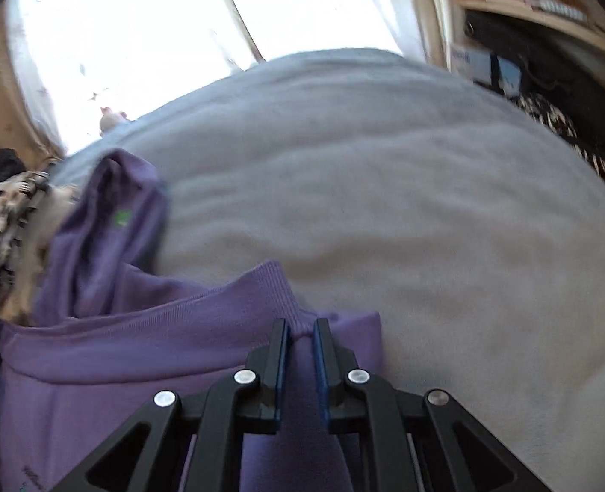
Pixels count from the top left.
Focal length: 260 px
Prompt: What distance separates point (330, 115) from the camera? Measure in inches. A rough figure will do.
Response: 14 in

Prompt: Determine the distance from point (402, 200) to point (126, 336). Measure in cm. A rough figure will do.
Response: 26 cm

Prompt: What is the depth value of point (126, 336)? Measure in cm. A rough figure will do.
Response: 15 cm

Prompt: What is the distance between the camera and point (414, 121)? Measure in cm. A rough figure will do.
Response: 32 cm

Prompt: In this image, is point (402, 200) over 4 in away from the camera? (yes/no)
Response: yes

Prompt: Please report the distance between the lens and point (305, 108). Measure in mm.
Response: 396 mm

